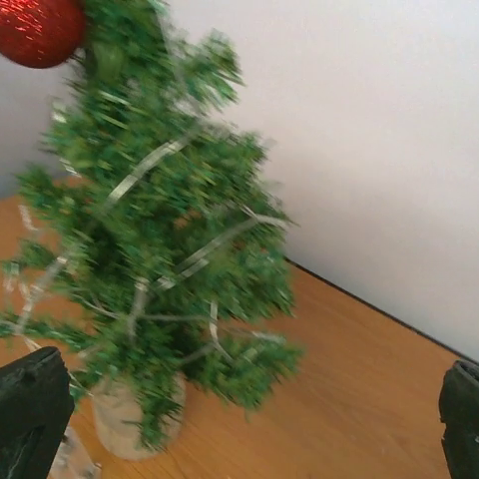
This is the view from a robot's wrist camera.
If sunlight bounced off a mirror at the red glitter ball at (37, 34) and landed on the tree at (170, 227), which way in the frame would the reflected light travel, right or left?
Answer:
Right
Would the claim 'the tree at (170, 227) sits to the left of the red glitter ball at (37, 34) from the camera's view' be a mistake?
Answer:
Yes
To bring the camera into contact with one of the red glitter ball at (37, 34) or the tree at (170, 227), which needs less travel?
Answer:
The red glitter ball
